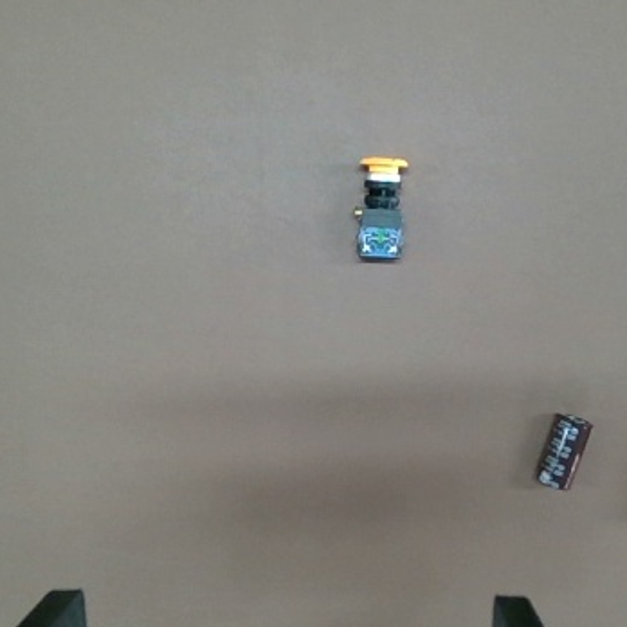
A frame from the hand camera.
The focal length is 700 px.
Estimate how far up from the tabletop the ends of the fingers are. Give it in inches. 17.3 in
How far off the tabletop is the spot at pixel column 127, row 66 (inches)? 0.0 in
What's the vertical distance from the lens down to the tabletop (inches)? 23.4 in
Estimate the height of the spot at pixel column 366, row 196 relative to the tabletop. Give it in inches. 0.9 in
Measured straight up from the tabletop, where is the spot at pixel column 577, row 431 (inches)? 1.1 in
